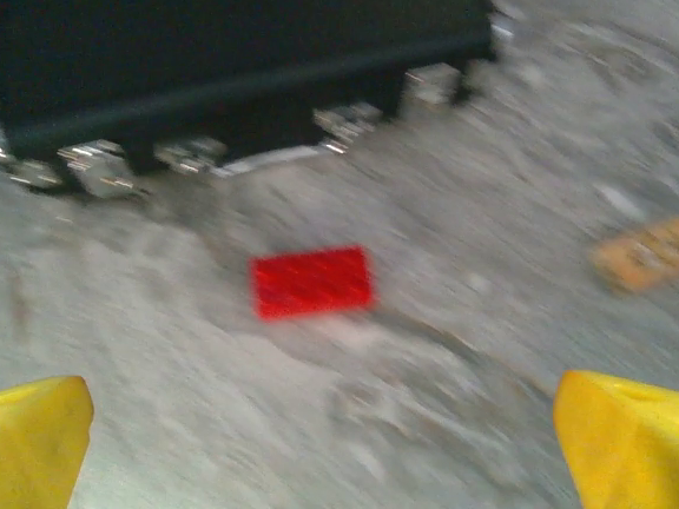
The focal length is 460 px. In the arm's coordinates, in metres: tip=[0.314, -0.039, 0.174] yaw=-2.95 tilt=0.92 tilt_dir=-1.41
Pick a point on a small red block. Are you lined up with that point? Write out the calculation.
Small red block: pixel (311, 282)
Going straight down, the gripper lands at: (308, 440)
Offset right in the picture: about 0.001 m
Offset up in the picture: about 0.076 m
Picture right, in the arm's axes = (cos(yaw), sin(yaw)) = (cos(-2.95), sin(-2.95)) = (-0.982, -0.190)
Picture up, in the arm's axes = (-sin(yaw), cos(yaw)) = (0.190, -0.982)
Move = offset right * picture right + offset up * picture up = 0.001 * (-0.982, -0.190) + 0.076 * (0.190, -0.982) = (0.013, -0.075) m
Target = tip + move = (0.314, -0.039) + (0.013, -0.075) = (0.327, -0.114) m
Length of the move = sqrt(0.013^2 + (-0.075)^2) = 0.076 m
Lined up (within 0.02 m)? 0.076 >= 0.02, so no
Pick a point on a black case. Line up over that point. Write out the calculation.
Black case: pixel (224, 38)
Going straight down, the gripper lands at: (308, 440)
Offset right in the picture: about -0.049 m
Offset up in the picture: about 0.196 m
Picture right, in the arm's axes = (cos(yaw), sin(yaw)) = (cos(-2.95), sin(-2.95)) = (-0.982, -0.190)
Picture up, in the arm's axes = (-sin(yaw), cos(yaw)) = (0.190, -0.982)
Move = offset right * picture right + offset up * picture up = -0.049 * (-0.982, -0.190) + 0.196 * (0.190, -0.982) = (0.085, -0.183) m
Target = tip + move = (0.314, -0.039) + (0.085, -0.183) = (0.399, -0.222) m
Length of the move = sqrt(0.085^2 + (-0.183)^2) = 0.202 m
Lined up to begin with (within 0.02 m)? 0.202 >= 0.02, so no
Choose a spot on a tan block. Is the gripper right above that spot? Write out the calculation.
Tan block: pixel (643, 255)
Going straight down, the gripper lands at: (308, 440)
Offset right in the picture: about 0.192 m
Offset up in the picture: about 0.095 m
Picture right, in the arm's axes = (cos(yaw), sin(yaw)) = (cos(-2.95), sin(-2.95)) = (-0.982, -0.190)
Picture up, in the arm's axes = (-sin(yaw), cos(yaw)) = (0.190, -0.982)
Move = offset right * picture right + offset up * picture up = 0.192 * (-0.982, -0.190) + 0.095 * (0.190, -0.982) = (-0.170, -0.130) m
Target = tip + move = (0.314, -0.039) + (-0.170, -0.130) = (0.144, -0.169) m
Length of the move = sqrt((-0.170)^2 + (-0.130)^2) = 0.214 m
Lined up (within 0.02 m)? 0.214 >= 0.02, so no
